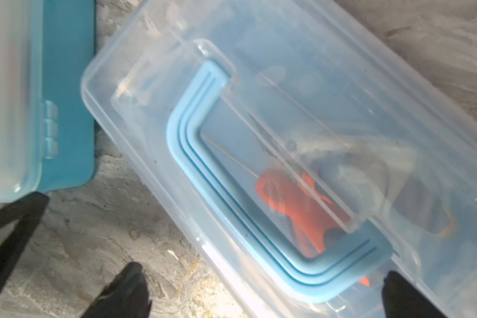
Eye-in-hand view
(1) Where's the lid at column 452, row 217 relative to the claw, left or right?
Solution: right
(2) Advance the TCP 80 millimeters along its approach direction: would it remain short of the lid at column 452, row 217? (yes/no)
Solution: yes
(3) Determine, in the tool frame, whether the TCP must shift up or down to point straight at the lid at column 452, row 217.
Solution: down
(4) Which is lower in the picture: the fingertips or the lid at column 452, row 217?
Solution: the fingertips
